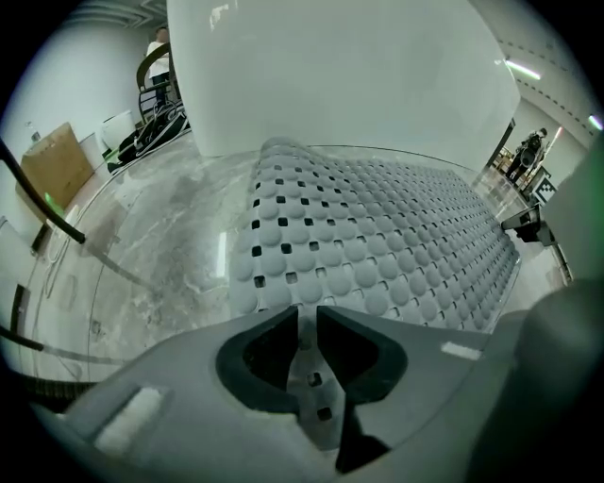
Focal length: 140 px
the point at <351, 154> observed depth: 295 millimetres
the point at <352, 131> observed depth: 296 millimetres
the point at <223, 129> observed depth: 233 millimetres
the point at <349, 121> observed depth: 274 millimetres
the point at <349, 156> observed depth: 290 millimetres
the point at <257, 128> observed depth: 253 millimetres
